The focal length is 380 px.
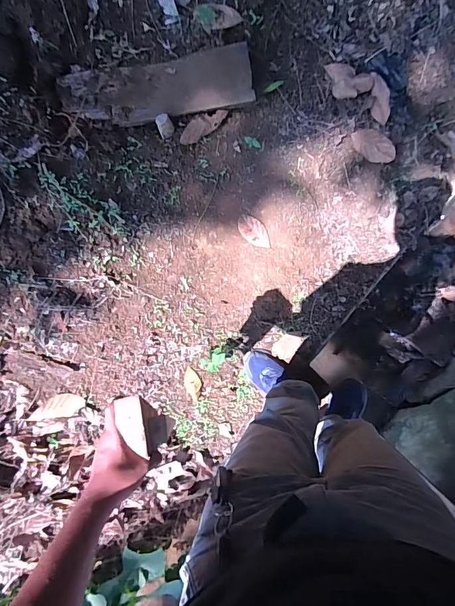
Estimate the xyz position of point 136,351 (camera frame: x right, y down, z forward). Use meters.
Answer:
(-0.274, 0.144, 1.148)

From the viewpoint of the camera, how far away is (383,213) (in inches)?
48.32

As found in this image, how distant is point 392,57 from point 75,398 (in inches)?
51.13

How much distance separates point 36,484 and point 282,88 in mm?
1331

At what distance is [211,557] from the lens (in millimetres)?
465

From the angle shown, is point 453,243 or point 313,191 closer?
point 313,191

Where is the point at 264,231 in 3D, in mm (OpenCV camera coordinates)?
(110, -209, 1123)

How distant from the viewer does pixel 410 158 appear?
115.8cm

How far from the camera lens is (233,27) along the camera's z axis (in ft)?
2.799

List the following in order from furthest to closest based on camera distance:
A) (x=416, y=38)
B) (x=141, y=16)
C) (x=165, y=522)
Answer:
(x=165, y=522)
(x=416, y=38)
(x=141, y=16)

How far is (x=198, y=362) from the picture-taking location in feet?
4.007

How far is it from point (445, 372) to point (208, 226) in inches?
53.77

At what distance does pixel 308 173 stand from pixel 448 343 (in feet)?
4.188

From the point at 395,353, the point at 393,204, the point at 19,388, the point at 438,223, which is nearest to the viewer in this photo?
the point at 19,388

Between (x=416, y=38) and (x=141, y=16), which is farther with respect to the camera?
(x=416, y=38)

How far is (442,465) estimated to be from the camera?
1510 millimetres

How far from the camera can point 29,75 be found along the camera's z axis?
2.651 feet

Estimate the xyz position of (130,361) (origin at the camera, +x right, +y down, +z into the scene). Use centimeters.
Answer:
(-29.2, 17.8, 115.8)

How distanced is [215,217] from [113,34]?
0.478 metres

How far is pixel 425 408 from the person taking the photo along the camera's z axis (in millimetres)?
1762

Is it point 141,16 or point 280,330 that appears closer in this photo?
point 141,16

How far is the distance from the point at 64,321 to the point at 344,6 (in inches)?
41.35

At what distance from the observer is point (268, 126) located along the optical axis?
3.291ft
